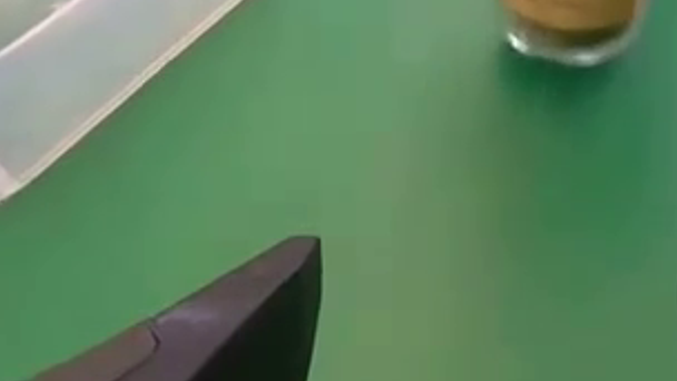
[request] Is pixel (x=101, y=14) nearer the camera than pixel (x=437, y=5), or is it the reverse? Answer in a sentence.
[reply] Pixel (x=101, y=14) is closer to the camera.
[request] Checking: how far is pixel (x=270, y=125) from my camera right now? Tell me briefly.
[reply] Roughly 282 millimetres.
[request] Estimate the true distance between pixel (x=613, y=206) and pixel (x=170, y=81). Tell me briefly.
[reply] Somewhere around 180 millimetres.
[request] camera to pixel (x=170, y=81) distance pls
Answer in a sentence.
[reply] It's 300 millimetres away.
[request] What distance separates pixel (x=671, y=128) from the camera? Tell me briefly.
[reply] Somewhere near 257 millimetres.
